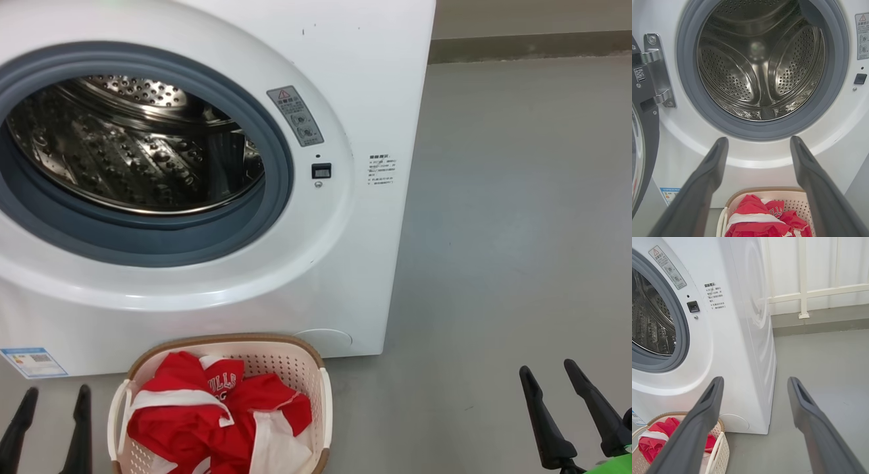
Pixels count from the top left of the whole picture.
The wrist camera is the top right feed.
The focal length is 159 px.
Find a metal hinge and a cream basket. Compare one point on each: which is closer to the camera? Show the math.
Metal hinge: pixel (658, 70), depth ≈ 30.2 cm
Cream basket: pixel (799, 197), depth ≈ 50.4 cm
Comparison: 30.2 < 50.4
Closer: metal hinge
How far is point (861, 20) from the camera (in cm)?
28.2
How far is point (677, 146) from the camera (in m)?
0.394
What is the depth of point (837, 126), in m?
0.404
